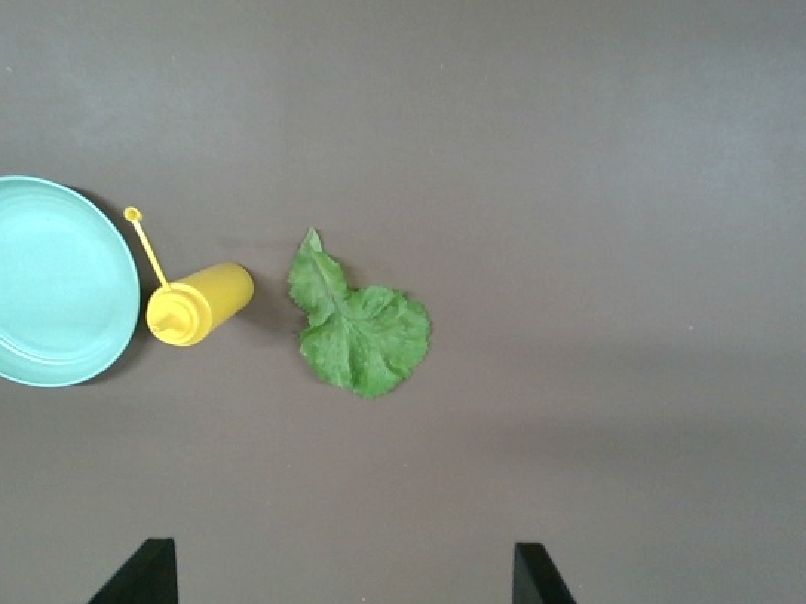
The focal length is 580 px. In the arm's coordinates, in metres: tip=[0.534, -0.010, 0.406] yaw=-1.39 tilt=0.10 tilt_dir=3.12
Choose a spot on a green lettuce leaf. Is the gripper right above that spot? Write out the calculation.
Green lettuce leaf: at (365, 336)
Spot straight below the gripper: (381, 320)
Error right in the picture ≈ -0.015 m
Error up in the picture ≈ -0.016 m
Picture right, in the arm's axes = (cos(yaw), sin(yaw)) = (cos(-1.39), sin(-1.39)) = (0.180, -0.984)
Picture up, in the arm's axes = (-sin(yaw), cos(yaw)) = (0.984, 0.180)
Move = error right × picture right + error up × picture up = -0.015 × (0.180, -0.984) + (-0.016) × (0.984, 0.180) = (-0.018, 0.012) m
New position = tip + move = (0.534, -0.010) + (-0.018, 0.012) = (0.516, 0.002) m
Length of the move = √((-0.018)² + 0.012²) = 0.022 m
Lined up (within 0.02 m)? 0.022 ≥ 0.02, so no
